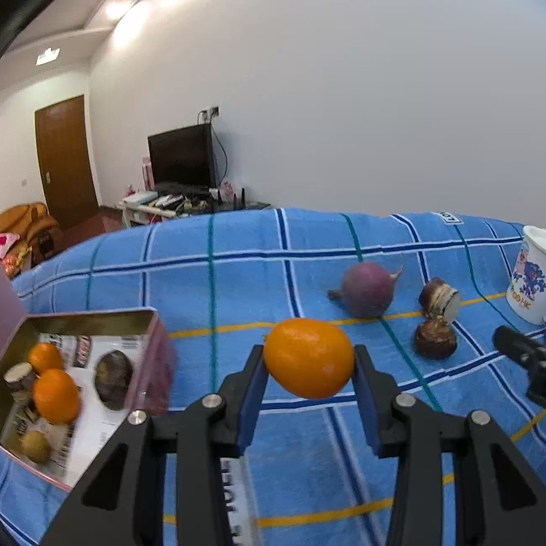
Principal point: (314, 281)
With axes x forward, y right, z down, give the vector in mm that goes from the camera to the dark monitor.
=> (1454, -883, -924)
